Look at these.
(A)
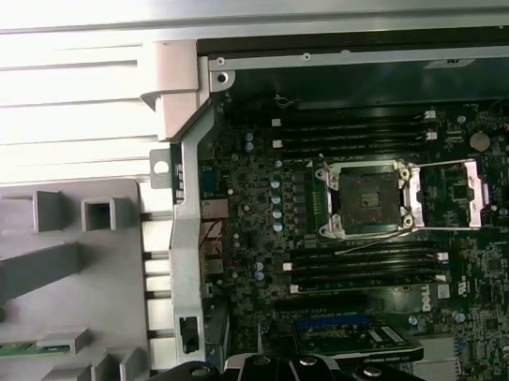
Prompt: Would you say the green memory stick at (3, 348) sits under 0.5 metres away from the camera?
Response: Yes

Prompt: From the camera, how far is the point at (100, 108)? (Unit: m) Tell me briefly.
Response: Estimated at 0.381 metres.

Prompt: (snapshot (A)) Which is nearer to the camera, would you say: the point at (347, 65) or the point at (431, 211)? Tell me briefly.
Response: That would be the point at (347, 65).

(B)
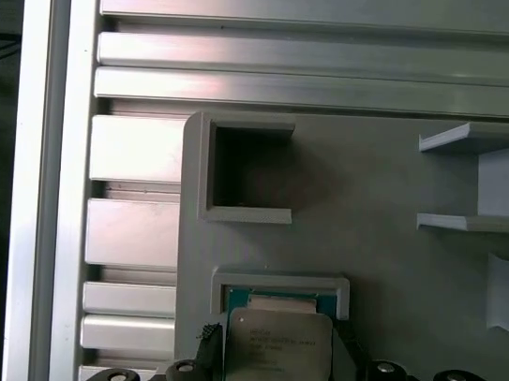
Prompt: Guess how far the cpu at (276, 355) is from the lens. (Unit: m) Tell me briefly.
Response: Estimated at 0.151 metres.

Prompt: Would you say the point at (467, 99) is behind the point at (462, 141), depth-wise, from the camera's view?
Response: Yes

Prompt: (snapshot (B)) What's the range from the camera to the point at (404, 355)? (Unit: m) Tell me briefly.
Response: 0.167 metres, roughly.

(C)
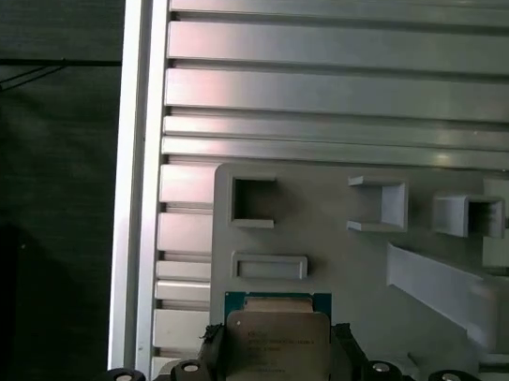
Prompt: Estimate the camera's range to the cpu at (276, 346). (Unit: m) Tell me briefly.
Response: The cpu at (276, 346) sits about 0.150 metres away.

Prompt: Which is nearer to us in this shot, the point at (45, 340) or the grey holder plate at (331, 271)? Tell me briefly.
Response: That would be the grey holder plate at (331, 271).

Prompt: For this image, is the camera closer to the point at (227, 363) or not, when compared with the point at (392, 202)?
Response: Yes

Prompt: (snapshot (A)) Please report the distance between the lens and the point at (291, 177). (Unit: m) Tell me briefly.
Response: 0.360 metres, roughly.

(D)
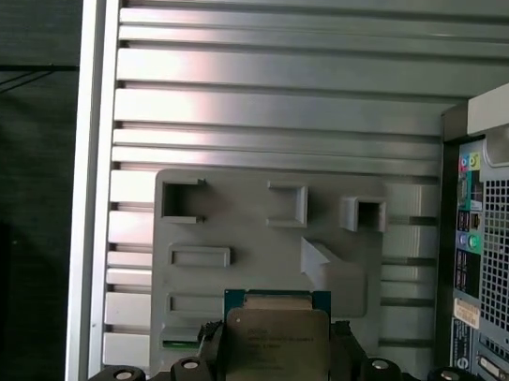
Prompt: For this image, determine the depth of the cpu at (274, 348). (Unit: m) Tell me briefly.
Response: I'd say 0.152 metres.

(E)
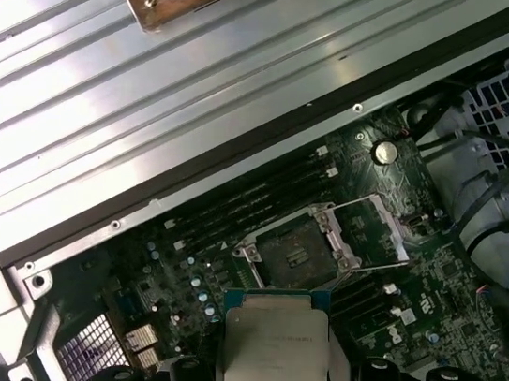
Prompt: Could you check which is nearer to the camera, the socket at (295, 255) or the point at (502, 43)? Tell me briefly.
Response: The point at (502, 43).

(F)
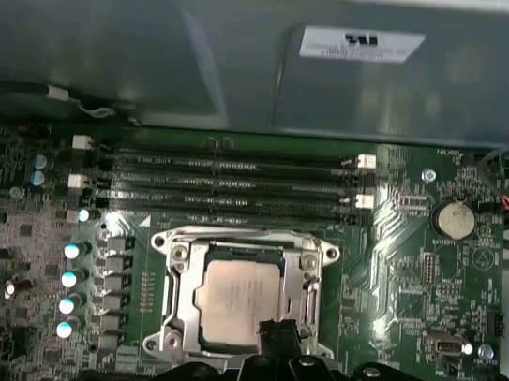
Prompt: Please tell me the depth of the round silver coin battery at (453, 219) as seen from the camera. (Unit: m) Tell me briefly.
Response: Maybe 0.200 metres.

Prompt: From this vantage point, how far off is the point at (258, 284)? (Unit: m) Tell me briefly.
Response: 0.194 metres.

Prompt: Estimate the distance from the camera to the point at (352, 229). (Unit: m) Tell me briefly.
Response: 0.205 metres.

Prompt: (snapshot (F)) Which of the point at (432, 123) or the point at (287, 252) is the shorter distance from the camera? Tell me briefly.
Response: The nearer one is the point at (432, 123).

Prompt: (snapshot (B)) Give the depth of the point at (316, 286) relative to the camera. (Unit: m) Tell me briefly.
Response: Depth: 0.157 metres.

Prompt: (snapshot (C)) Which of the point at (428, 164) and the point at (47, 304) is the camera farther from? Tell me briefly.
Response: The point at (47, 304) is more distant.

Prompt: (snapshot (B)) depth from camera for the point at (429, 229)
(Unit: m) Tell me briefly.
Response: The point at (429, 229) sits about 0.168 metres away.

